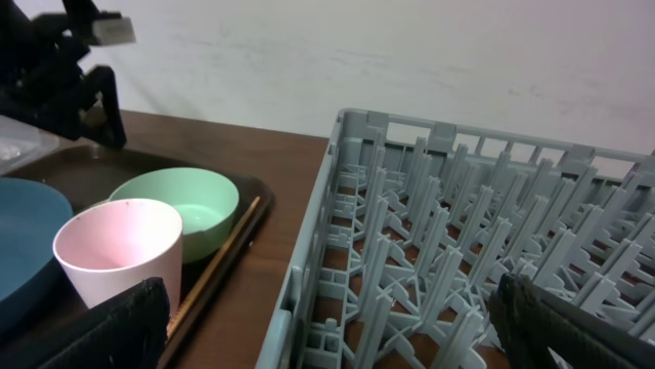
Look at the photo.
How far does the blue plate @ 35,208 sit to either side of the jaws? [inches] Something like 11.3 inches to the left.
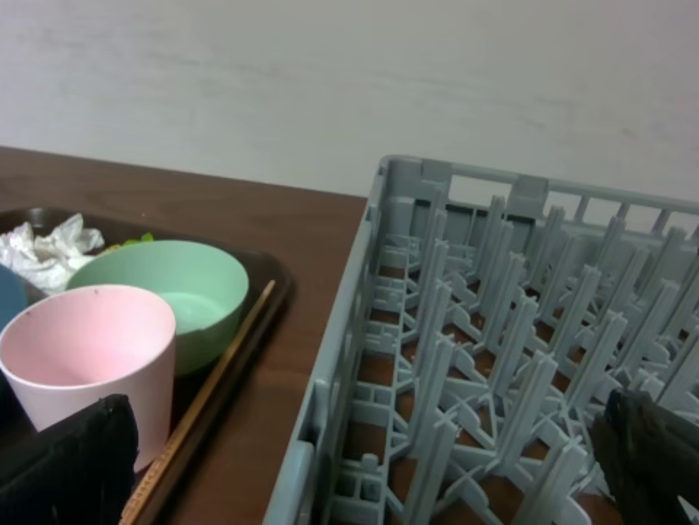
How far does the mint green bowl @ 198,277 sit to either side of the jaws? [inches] Something like 4.9 inches to the left.
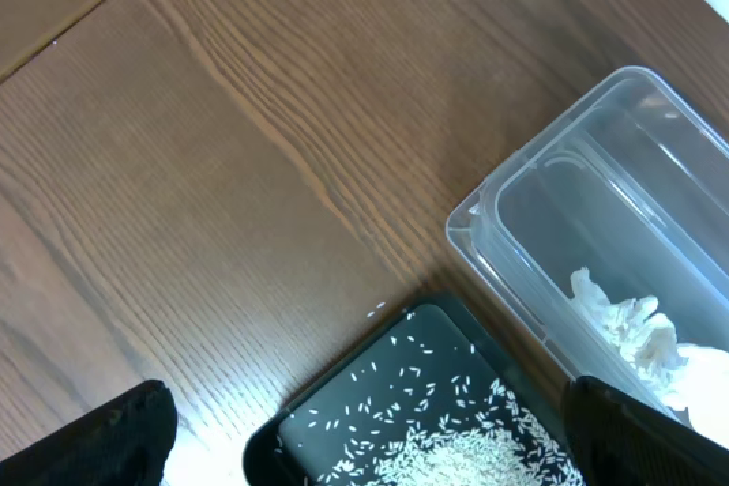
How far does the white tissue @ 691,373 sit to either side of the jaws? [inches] Something like 8.7 inches to the right.
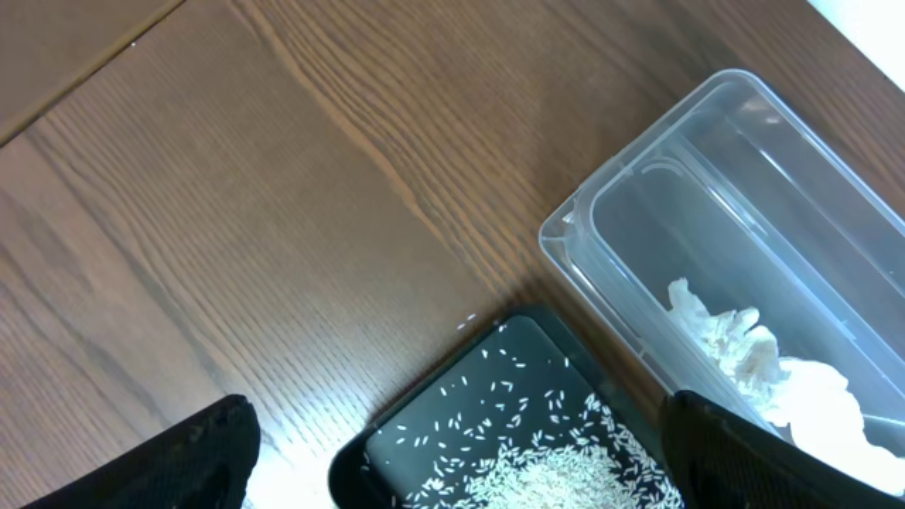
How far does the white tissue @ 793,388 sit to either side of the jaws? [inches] Something like 8.7 inches to the right.
